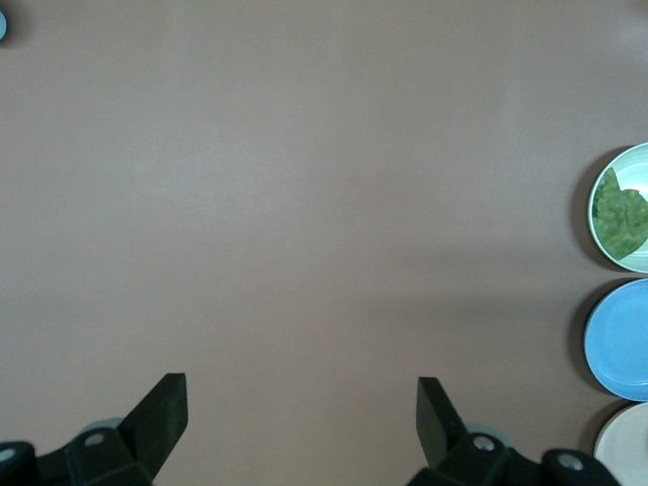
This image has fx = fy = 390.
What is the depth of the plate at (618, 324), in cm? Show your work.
Real size ≈ 16.2 cm
Edges: (616, 289), (616, 394)
Apparent size = 394 − 289 = 105 px
Depth = focal length × real size ÷ apparent size = 390 × 16.2 ÷ 105 = 60.2 cm
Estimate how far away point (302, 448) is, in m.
0.639
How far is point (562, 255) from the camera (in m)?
0.615
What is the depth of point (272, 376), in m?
0.631
